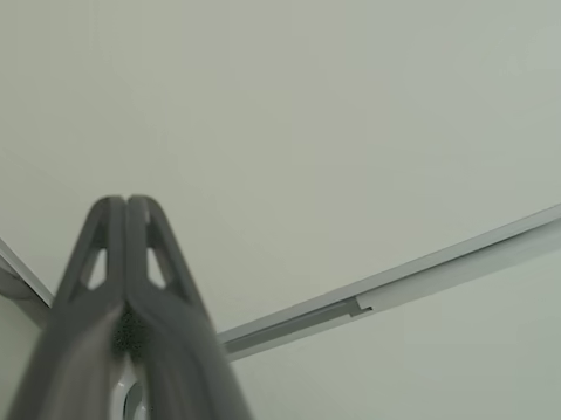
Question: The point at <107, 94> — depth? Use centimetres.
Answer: 69.5 cm

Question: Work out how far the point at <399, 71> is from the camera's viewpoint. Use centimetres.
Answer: 74.5 cm

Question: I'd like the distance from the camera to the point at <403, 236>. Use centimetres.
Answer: 90.3 cm

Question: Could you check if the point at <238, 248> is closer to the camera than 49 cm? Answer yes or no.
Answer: No

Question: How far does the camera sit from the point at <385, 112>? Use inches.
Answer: 30.5 in

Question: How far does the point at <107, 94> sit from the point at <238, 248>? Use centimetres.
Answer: 31.1 cm

